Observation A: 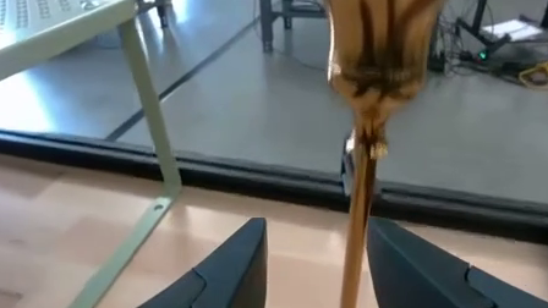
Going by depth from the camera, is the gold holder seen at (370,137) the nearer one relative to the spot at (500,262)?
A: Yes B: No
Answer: A
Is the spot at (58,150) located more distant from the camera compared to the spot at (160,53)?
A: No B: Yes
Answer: A
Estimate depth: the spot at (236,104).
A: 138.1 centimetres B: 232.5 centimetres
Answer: B
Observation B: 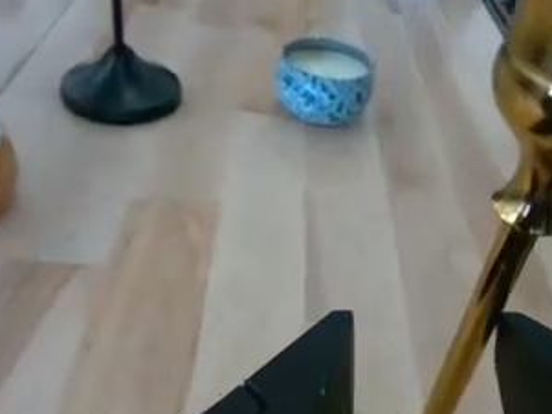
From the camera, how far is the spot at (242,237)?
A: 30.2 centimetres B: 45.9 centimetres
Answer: A
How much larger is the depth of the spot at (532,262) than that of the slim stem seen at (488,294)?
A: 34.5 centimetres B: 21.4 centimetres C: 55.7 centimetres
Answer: B
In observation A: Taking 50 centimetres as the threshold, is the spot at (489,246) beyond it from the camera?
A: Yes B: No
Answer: B
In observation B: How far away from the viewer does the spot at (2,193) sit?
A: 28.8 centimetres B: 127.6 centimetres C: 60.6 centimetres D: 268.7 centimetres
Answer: A
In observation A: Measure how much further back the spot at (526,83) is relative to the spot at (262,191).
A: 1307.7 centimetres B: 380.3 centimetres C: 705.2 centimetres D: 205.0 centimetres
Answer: D
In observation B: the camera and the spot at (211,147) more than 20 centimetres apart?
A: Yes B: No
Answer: A
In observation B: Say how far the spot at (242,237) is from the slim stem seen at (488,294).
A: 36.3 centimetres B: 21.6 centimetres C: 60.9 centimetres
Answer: B
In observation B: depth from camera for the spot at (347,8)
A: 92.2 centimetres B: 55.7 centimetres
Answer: B
